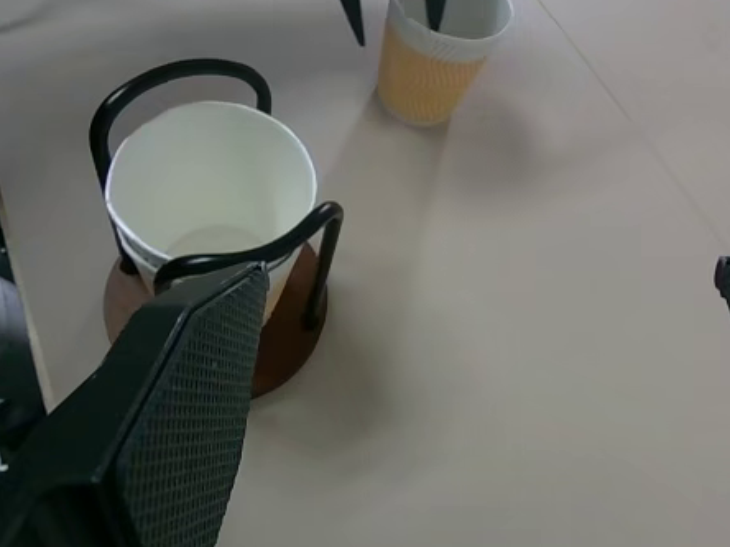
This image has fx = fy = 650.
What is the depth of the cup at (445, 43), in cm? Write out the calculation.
Actual size ≈ 6.3 cm
Edge pixels: (385, 35), (493, 50)
Size in pixels = √((493 − 385)² + (50 − 35)²) = 109 px
Depth = focal length × actual size / size in pixels = 650 × 6.3 / 109 = 37.6 cm
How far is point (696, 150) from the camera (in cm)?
51.4
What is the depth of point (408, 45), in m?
0.370
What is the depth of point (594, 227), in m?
0.437
